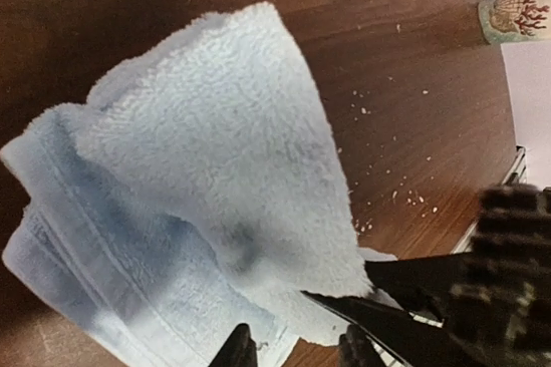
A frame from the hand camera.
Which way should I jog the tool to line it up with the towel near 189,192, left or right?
Left.

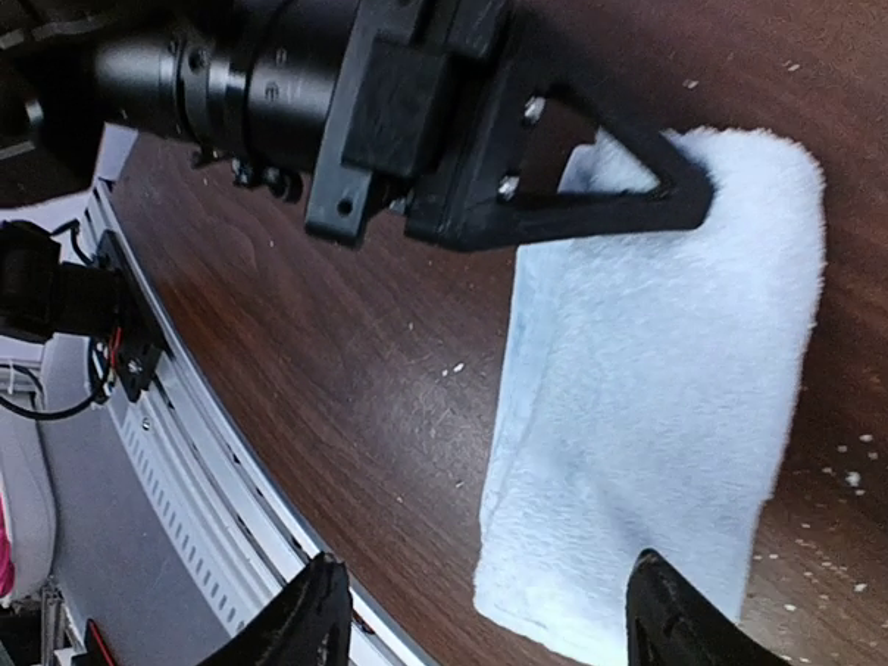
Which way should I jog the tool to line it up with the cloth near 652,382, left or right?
Right.

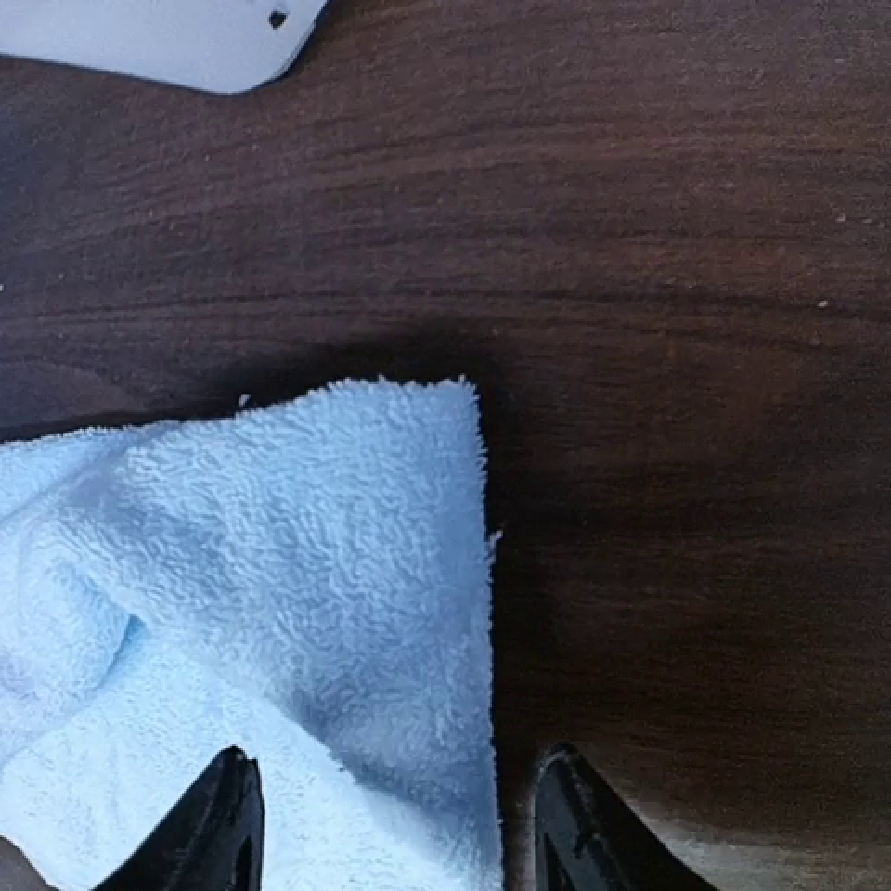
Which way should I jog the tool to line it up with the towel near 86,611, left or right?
Left.

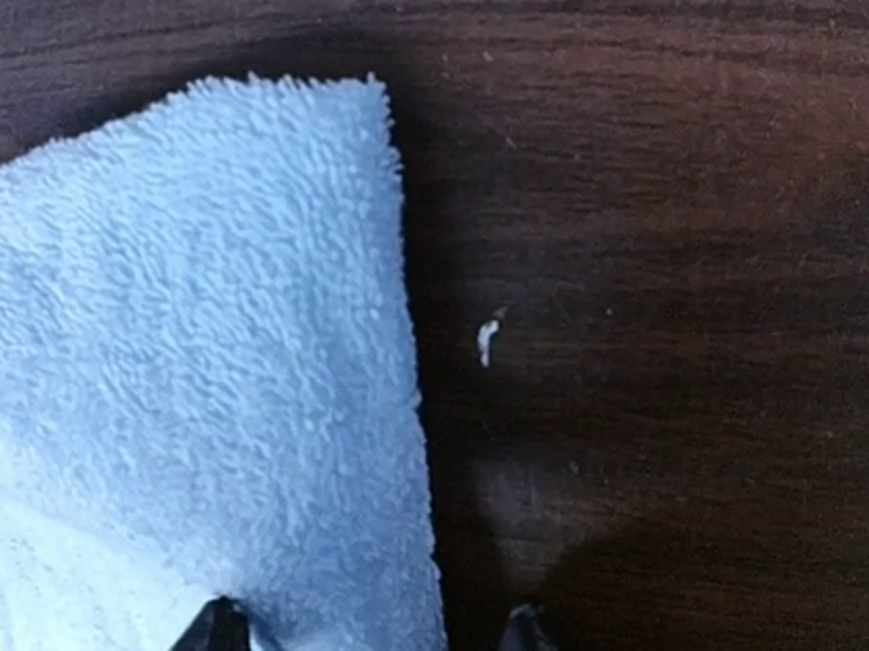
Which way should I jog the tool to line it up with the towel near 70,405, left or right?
Left.

